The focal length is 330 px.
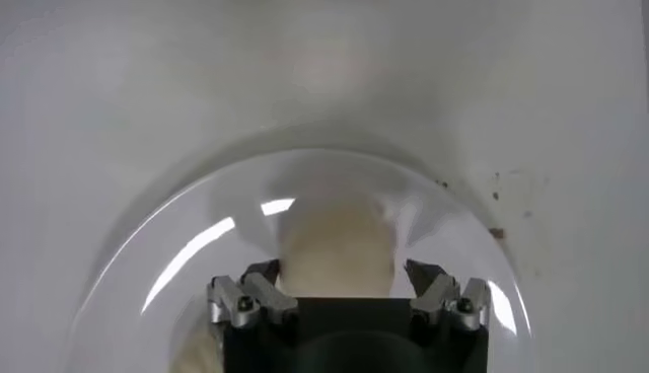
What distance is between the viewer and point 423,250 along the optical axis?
24.1 cm

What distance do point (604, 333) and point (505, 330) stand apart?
9.9 centimetres

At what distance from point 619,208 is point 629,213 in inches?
0.40

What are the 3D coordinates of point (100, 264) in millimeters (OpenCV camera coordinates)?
(-156, 52, 226)

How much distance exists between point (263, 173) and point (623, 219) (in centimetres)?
29.8

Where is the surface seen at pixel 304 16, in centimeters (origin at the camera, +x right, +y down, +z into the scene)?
(-1.8, -12.8, 24.7)

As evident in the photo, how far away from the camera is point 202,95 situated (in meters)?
0.237

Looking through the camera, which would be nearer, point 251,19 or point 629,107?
point 251,19

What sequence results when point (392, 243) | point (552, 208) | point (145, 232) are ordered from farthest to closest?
1. point (552, 208)
2. point (392, 243)
3. point (145, 232)

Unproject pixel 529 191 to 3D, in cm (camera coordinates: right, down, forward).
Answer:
(16.3, 0.3, 26.6)

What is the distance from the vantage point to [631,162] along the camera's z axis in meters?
0.278

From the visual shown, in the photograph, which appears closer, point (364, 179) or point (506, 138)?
point (364, 179)

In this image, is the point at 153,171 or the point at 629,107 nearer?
the point at 153,171

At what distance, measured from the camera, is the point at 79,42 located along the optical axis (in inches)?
9.02

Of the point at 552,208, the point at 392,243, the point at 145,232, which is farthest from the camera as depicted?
the point at 552,208

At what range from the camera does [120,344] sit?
21.2 centimetres

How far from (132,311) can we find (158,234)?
53 mm

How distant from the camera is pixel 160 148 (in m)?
0.232

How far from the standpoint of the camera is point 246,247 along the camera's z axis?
22.7 centimetres

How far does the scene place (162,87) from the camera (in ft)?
0.768

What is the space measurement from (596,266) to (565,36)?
0.629 ft

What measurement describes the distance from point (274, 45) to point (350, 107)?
72mm

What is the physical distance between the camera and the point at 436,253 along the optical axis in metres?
0.242
